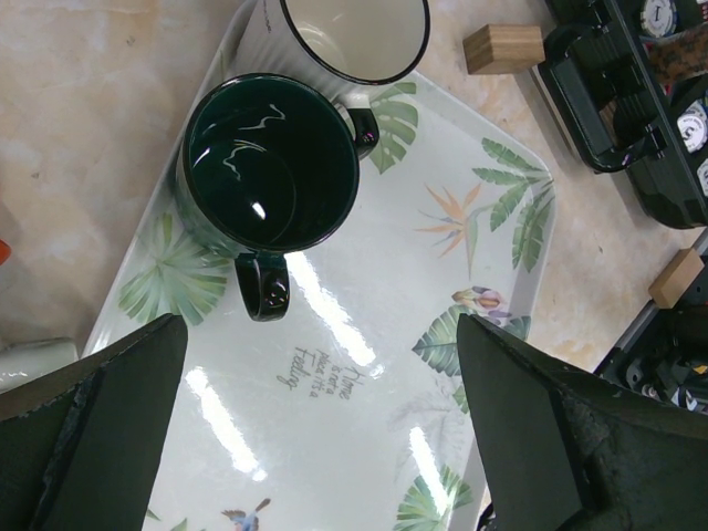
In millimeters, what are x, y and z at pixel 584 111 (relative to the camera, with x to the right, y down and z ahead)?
(200, -135, 429)

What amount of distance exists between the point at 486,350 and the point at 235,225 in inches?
8.16

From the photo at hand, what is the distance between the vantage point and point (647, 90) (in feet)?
1.43

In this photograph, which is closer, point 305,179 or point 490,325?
point 490,325

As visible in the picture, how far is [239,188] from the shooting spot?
29.9cm

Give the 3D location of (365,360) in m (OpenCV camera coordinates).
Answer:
(0.008, 0.068, 0.345)

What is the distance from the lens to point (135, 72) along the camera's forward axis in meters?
0.28

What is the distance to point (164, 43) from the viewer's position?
0.29 metres

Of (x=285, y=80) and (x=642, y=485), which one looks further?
(x=285, y=80)

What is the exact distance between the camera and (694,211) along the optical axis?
47.2cm

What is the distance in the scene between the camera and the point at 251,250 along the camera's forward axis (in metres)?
0.23

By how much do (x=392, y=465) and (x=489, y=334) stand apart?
0.26 meters

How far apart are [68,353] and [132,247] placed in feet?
0.22

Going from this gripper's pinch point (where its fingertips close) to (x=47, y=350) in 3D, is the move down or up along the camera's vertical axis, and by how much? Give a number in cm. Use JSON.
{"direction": "down", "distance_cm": 2.1}

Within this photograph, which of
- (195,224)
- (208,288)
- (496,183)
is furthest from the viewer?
(496,183)

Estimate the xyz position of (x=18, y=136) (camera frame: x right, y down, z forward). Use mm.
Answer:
(-189, -73, 254)

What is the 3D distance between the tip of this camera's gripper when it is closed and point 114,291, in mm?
167

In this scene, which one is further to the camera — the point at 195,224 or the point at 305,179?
the point at 305,179

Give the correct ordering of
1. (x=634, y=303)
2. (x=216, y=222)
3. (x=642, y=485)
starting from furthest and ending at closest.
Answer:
(x=634, y=303) > (x=216, y=222) > (x=642, y=485)

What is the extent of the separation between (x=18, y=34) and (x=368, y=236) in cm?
24.9

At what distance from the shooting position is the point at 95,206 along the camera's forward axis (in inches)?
10.71

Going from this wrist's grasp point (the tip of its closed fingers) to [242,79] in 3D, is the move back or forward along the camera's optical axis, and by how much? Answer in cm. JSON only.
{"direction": "forward", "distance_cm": 7.6}

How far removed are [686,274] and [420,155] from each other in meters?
0.35

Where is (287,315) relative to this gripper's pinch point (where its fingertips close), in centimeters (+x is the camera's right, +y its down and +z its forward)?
(-3.4, 1.4, 17.0)

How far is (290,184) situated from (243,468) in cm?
18.6

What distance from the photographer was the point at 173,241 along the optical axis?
287 mm

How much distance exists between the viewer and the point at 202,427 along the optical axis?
0.950 feet
